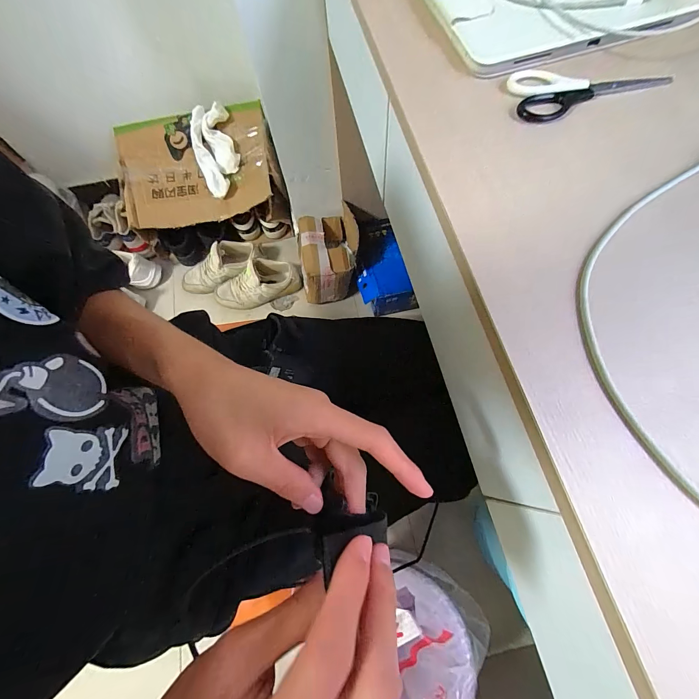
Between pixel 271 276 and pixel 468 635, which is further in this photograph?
pixel 271 276

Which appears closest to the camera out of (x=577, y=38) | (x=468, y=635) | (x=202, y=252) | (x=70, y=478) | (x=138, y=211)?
(x=70, y=478)

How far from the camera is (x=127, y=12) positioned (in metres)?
0.827

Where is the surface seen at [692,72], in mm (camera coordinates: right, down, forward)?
(306, -248, 287)

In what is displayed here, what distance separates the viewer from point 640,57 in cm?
29.4

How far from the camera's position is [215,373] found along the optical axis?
20.0 cm

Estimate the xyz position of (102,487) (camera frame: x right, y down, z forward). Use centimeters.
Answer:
(-17.4, 9.7, 22.6)

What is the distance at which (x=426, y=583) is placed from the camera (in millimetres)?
564

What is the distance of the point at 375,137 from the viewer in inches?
28.76

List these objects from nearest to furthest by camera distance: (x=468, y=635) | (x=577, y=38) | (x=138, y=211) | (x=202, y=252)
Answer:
(x=577, y=38)
(x=468, y=635)
(x=138, y=211)
(x=202, y=252)

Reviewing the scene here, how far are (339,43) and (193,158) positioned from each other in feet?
1.939

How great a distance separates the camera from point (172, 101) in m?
1.078

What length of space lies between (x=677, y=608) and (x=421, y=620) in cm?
54.8

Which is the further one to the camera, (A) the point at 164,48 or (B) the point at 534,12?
(A) the point at 164,48

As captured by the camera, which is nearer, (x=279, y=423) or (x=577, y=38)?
(x=279, y=423)

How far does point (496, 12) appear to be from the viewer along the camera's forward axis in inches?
11.82

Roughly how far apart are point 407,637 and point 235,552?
1.761ft

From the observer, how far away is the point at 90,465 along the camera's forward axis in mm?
220

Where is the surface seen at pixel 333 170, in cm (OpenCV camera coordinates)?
(-4.3, -47.4, 85.0)

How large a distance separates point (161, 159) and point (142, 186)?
98 millimetres

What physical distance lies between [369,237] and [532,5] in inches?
27.01

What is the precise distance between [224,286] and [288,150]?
1.415ft

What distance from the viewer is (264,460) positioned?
183 millimetres
